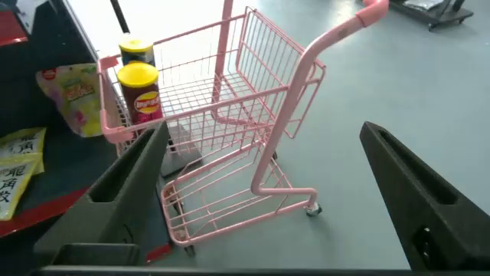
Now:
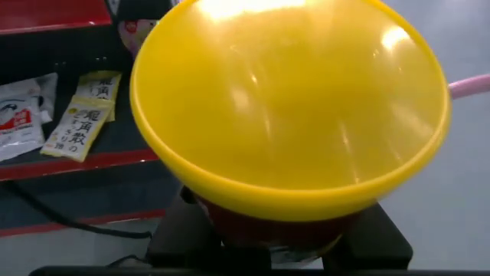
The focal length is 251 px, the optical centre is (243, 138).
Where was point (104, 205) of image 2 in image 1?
out of view
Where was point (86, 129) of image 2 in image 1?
[11, 186]
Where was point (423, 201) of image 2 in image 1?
[362, 179]
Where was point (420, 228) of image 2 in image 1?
[367, 201]
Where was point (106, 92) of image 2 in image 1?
[30, 147]
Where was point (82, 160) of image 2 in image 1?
[8, 218]
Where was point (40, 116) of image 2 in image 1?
out of view
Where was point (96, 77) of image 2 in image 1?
[16, 136]
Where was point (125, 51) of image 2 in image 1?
[47, 100]
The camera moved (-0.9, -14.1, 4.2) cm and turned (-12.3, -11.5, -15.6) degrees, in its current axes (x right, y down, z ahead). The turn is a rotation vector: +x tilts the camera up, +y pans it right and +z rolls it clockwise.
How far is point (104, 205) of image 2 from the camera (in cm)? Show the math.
In image 1: out of view, so can't triangulate
Depth ≈ 100.3 cm
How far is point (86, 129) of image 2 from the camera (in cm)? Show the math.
In image 1: (11, 186)
Lens distortion: small
Without the rotation = (11, 186) rotated by (12.3, 11.5, 15.6) degrees = (92, 80)
Shift in y = 80 - 129 = -49 px
Pixels from centre = 80 - 138 = -58 px
Depth = (focal length · move down - pixels from centre · move ahead) / shift = (251 · (-14.1) - (-58) · 4.2) / (-49) = (-3539.1 - (-243.6)) / (-49) = -3295.5 / (-49) = 67.3 cm
